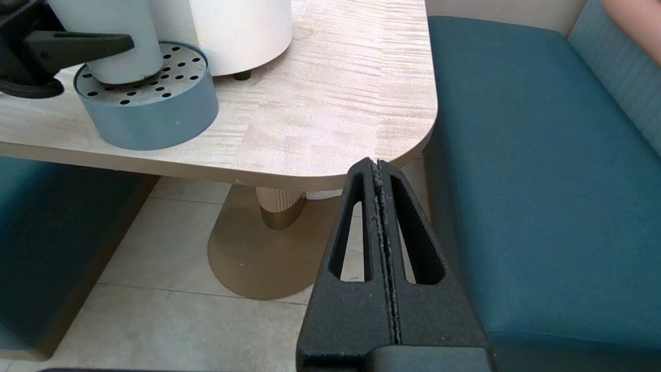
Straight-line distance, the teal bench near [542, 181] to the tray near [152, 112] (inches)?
30.5 inches
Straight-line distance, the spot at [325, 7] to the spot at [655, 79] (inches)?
39.5 inches
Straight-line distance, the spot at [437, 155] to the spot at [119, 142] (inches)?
31.5 inches
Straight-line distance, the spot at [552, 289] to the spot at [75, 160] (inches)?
27.5 inches
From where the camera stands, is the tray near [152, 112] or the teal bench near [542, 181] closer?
The tray
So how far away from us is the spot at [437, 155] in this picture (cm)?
96.8 centimetres
